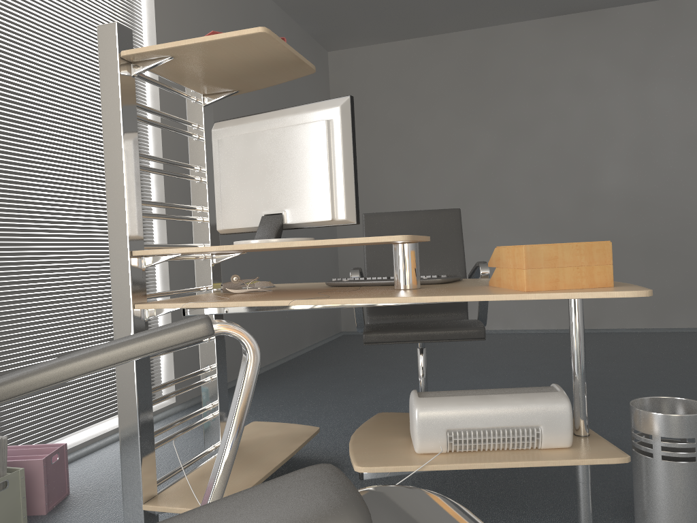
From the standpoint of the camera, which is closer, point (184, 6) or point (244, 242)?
point (244, 242)

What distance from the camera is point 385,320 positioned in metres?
2.90

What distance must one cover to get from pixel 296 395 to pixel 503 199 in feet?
10.5

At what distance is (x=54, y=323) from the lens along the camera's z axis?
2704 millimetres

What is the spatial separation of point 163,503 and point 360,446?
2.00 ft

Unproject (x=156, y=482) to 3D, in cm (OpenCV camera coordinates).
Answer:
(-59, 68, 186)

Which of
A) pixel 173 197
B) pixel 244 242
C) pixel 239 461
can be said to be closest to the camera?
pixel 244 242

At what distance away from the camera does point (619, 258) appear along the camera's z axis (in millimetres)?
5590

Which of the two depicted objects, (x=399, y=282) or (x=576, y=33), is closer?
(x=399, y=282)

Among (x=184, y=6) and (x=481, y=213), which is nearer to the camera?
(x=184, y=6)

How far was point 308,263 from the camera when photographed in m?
5.57

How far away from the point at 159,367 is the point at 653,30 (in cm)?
510

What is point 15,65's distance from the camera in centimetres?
257

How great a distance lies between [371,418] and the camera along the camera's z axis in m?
2.07

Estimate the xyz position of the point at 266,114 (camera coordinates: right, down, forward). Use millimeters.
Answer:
(-257, -462, 1893)

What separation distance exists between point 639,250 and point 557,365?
198 centimetres

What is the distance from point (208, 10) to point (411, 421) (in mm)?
3307

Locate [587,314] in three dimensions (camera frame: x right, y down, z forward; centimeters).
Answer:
(225, 50, 569)

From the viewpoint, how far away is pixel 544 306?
19.0ft

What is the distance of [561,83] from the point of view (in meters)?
5.70

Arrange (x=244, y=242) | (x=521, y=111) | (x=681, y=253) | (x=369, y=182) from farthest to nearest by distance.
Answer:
(x=369, y=182)
(x=521, y=111)
(x=681, y=253)
(x=244, y=242)

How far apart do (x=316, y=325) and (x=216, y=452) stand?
346cm

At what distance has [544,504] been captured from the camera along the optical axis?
1.96 metres
